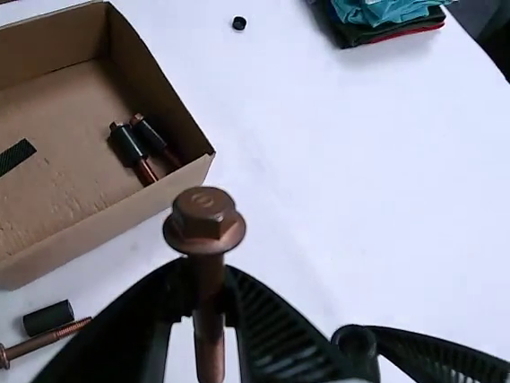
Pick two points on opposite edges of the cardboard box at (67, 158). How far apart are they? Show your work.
Real size ≈ 19.2 cm
Edge pixels: (0, 29), (110, 238)
Apparent size = √((110 - 0)² + (238 - 29)²) = 236 px
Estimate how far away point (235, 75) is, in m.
0.454
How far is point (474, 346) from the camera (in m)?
0.389
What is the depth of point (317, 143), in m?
0.443
